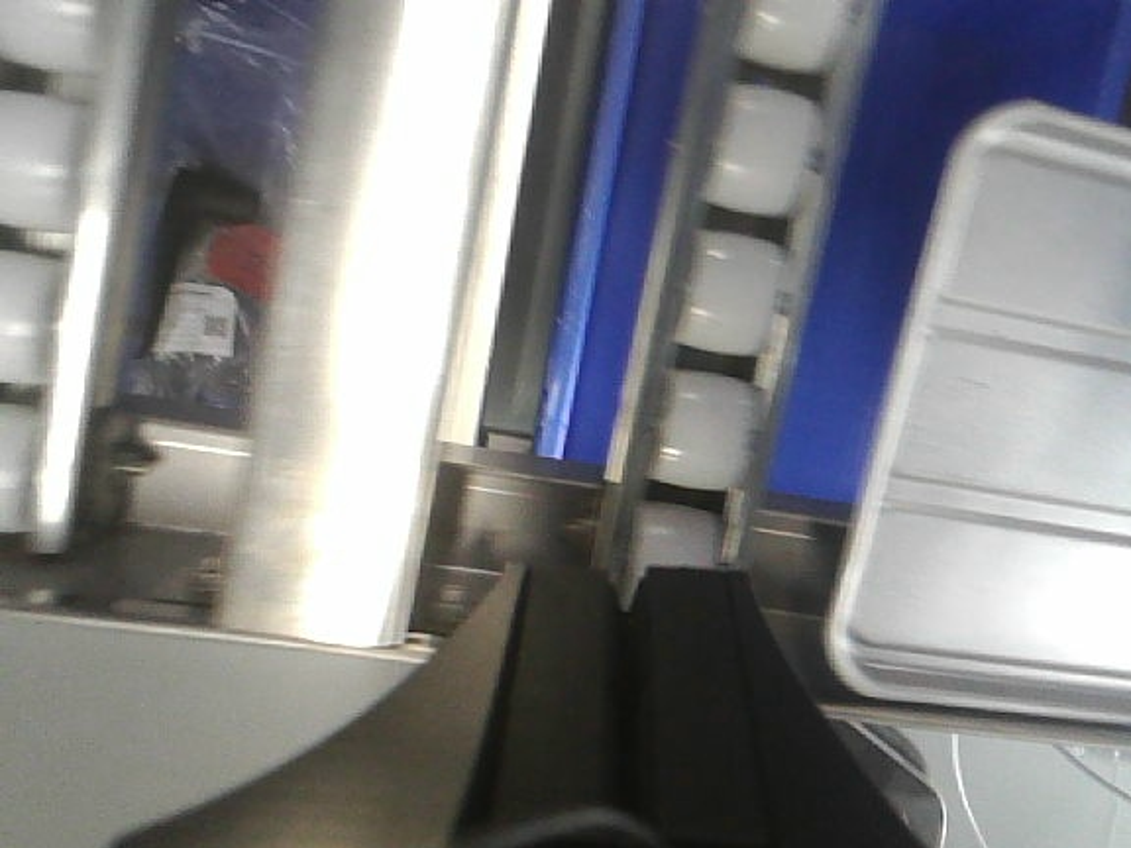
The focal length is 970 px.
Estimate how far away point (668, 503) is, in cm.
26.2
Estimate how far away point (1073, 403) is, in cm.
24.5
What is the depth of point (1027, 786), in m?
0.933
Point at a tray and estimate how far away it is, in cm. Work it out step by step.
Position in the image: (1080, 413)
Edges: (1033, 735), (1096, 122)
Size in pixels = √((1096 - 1033)² + (735 - 122)²) = 616 px
Physical size ≈ 15.2 cm
Depth = focal length × physical size / size in pixels = 970 × 15.2 / 616 = 23.9 cm
